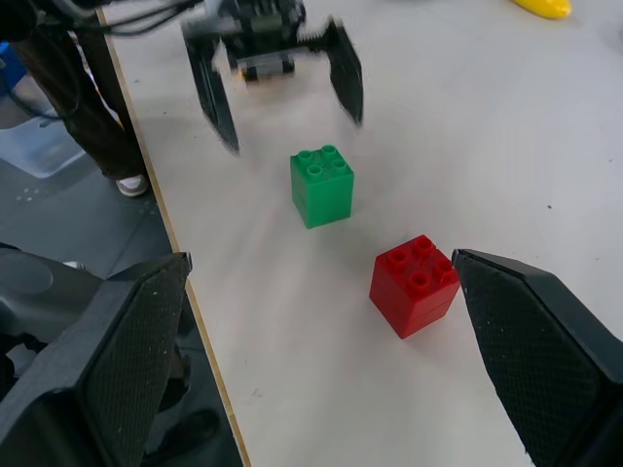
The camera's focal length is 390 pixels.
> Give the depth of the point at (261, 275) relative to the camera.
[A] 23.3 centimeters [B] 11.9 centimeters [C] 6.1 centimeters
A
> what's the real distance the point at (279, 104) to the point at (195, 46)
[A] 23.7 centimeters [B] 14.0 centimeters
B
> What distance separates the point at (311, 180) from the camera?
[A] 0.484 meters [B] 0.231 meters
B
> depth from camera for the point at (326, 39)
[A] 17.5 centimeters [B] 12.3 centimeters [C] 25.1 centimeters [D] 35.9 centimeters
C
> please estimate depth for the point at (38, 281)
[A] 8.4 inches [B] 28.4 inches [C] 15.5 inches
C
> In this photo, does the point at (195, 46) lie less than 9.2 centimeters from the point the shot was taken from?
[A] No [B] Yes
A
